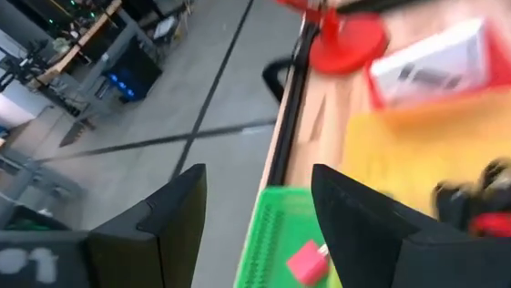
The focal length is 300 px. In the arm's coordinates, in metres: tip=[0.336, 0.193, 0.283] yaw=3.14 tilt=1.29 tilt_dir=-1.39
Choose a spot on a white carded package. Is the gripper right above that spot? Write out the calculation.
White carded package: at (438, 60)
Going straight down, the gripper lands: below the image
Error right in the image ≈ 0.154 m
Error up in the image ≈ 0.246 m
Image right, in the arm's axes = (cos(yaw), sin(yaw)) = (cos(3.14), sin(3.14)) = (-1.000, 0.002)
Image up, in the arm's axes = (-sin(yaw), cos(yaw)) = (-0.002, -1.000)
Move = error right × image right + error up × image up = 0.154 × (-1.000, 0.002) + 0.246 × (-0.002, -1.000) = (-0.154, -0.246) m
Goal = tip + move = (0.336, 0.193) + (-0.154, -0.246) = (0.182, -0.053) m
Distance to move = √((-0.154)² + (-0.246)²) = 0.290 m
Lined up (within 0.02 m)? 0.290 ≥ 0.02, so no
